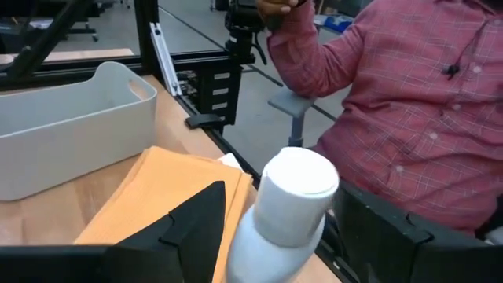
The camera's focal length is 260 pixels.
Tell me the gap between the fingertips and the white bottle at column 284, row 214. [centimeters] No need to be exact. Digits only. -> 3
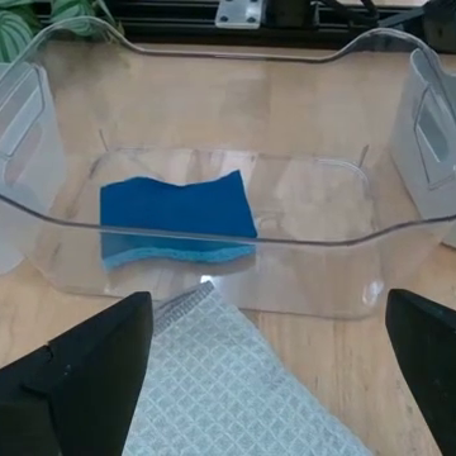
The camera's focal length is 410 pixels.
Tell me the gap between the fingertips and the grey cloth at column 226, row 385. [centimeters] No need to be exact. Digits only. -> 12
